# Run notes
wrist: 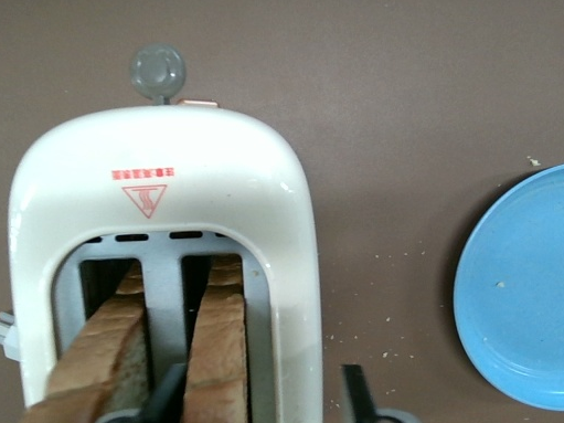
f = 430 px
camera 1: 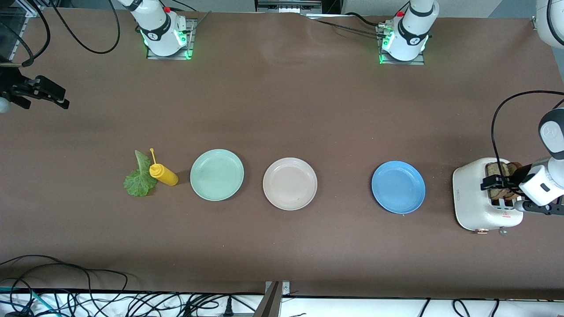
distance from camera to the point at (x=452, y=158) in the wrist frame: 32.9 centimetres
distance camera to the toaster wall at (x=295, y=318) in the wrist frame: 17.7 centimetres
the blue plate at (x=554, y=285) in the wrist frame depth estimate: 33.7 centimetres
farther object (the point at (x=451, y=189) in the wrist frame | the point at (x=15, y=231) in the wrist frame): the point at (x=451, y=189) in the wrist frame
